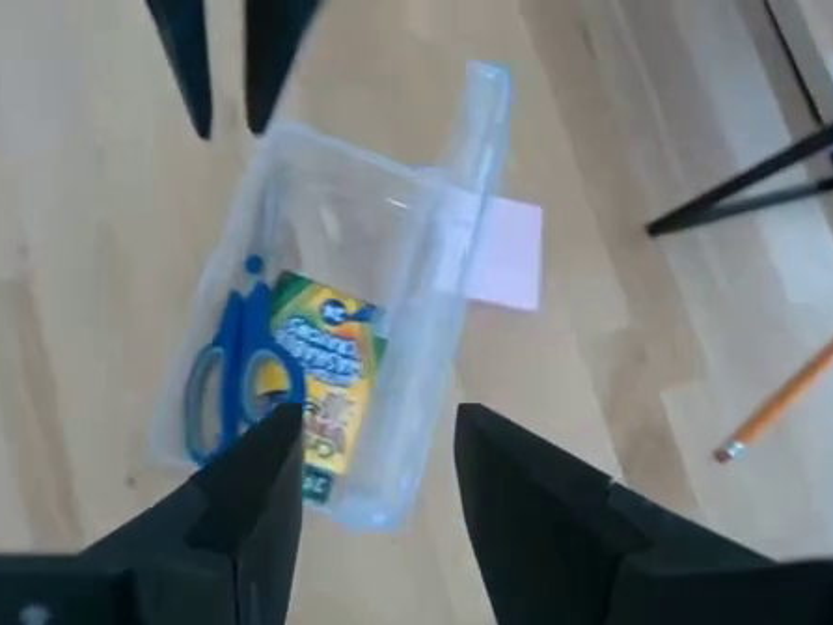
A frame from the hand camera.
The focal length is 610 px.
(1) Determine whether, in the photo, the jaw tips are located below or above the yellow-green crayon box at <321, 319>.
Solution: Below
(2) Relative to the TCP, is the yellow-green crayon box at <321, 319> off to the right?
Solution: No
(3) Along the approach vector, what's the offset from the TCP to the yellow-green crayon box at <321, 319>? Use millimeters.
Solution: 231 mm
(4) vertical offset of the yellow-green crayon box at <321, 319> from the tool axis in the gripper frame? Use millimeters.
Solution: 57 mm down
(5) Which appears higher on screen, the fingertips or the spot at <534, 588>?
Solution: The fingertips
